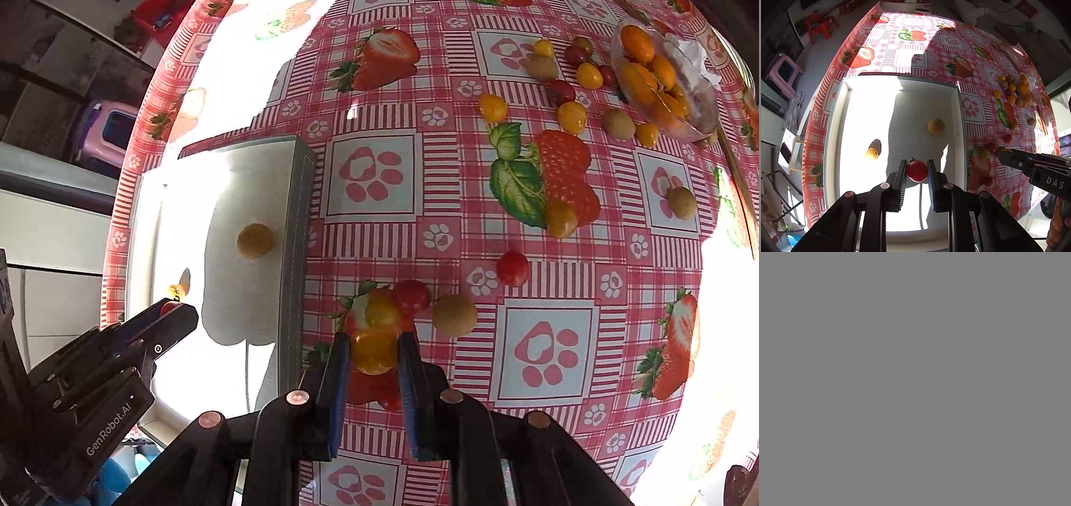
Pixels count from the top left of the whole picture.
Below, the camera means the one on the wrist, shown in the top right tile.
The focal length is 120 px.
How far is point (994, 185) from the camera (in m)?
0.20
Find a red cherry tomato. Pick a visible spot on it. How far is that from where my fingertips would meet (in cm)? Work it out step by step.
Where the fingertips would meet: pixel (916, 163), depth ≈ 13.1 cm
Red cherry tomato: pixel (917, 171), depth ≈ 11.4 cm
Ahead = object depth − fingertip depth = 11.4 − 13.1 = -1.7 cm
Right of the fingertips ≈ 0.0 cm
Down from the fingertips ≈ 0.4 cm
Straight-line distance = √(ahead² + right² + down²) = √((-1.7)² + 0.0² + 0.4²) = 1.7 cm
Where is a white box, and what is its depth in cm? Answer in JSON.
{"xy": [961, 116], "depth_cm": 18.5}
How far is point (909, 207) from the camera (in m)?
0.16
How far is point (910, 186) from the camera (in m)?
0.17
